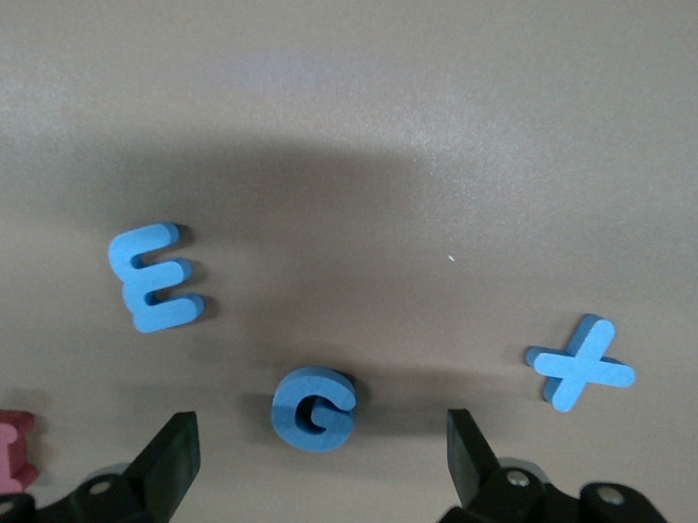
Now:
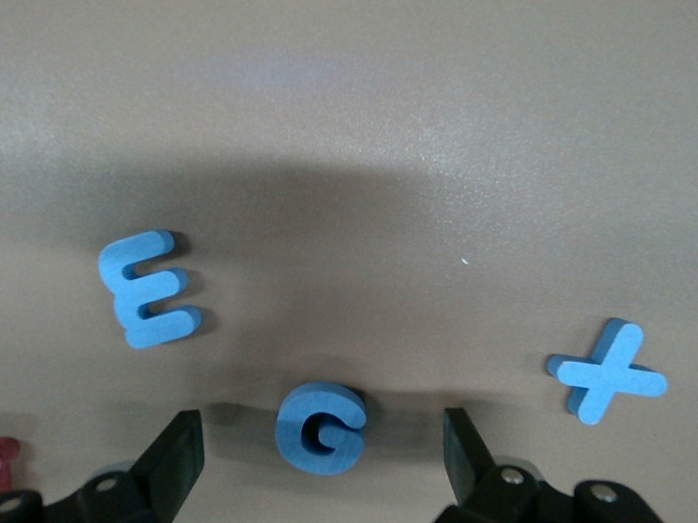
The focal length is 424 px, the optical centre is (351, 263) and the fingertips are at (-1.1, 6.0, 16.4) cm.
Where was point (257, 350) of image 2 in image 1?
[256, 336]
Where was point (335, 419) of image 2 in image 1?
[327, 401]
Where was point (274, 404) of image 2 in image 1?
[270, 387]
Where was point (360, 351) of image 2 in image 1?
[351, 339]
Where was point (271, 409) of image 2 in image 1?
[267, 391]
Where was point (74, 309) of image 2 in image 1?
[85, 295]
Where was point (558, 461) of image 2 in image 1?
[533, 444]
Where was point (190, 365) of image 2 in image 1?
[193, 349]
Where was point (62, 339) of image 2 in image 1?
[74, 322]
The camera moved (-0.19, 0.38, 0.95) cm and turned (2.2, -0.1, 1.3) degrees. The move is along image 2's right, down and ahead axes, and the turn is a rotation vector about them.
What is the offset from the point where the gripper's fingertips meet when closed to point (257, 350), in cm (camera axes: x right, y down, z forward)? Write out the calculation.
In image 1: (256, 336)
Lens distortion: small
With the camera's turn undone = (256, 336) rotated by (-2.2, 0.1, -1.3) degrees = (258, 355)
Shift in y = 355 − 350 = 5 px, too small to triangulate
Depth ≈ 14.7 cm
Right of the camera = (x − centre x) × depth / focal length = (257 − 351) × 14.7 / 424 = -3.3 cm
Down from the camera = (y − centre y) × depth / focal length = (350 − 263) × 14.7 / 424 = 3.0 cm
From the fingertips = (right, down, depth) − fingertips = (-3.3, 3.0, 14.7) − (-1.1, 6.0, 16.4) = (-2.2, -3.0, -1.7) cm
Would the fingertips close on that exact spot? no
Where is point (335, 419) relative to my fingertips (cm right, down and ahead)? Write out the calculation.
In image 1: (327, 401)
Lens distortion: small
With the camera's turn undone = (327, 401) rotated by (-2.2, 0.1, -1.3) degrees = (331, 420)
Shift in x = 331 − 335 = -4 px, too small to triangulate
Depth ≈ 14.8 cm
Right of the camera = (x − centre x) × depth / focal length = (335 − 351) × 14.8 / 424 = -0.6 cm
Down from the camera = (y − centre y) × depth / focal length = (419 − 263) × 14.8 / 424 = 5.4 cm
From the fingertips = (right, down, depth) − fingertips = (-0.6, 5.4, 14.8) − (-1.1, 6.0, 16.4) = (0.5, -0.6, -1.6) cm
Would the fingertips close on that exact spot? yes
